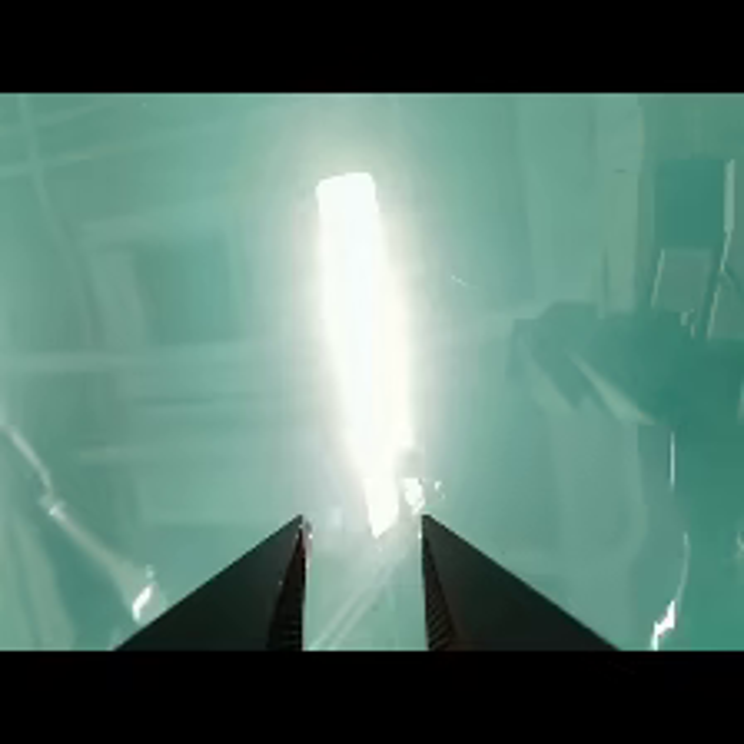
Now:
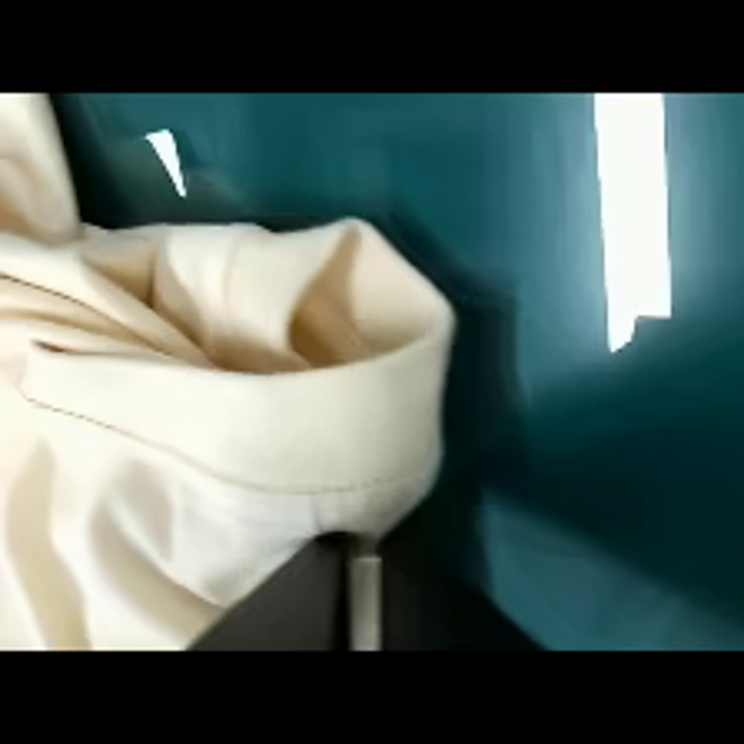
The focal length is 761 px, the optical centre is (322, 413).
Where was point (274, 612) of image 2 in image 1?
on the gripper
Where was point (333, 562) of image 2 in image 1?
on the gripper
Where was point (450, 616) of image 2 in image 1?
on the gripper
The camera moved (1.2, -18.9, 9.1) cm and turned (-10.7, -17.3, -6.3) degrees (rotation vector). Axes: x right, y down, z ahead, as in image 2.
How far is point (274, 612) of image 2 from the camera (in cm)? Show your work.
Match in image 1: it moves with the camera, so can't triangulate
Depth ≈ 11.7 cm
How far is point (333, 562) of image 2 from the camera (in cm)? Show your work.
Match in image 1: it moves with the camera, so can't triangulate
Depth ≈ 13.8 cm
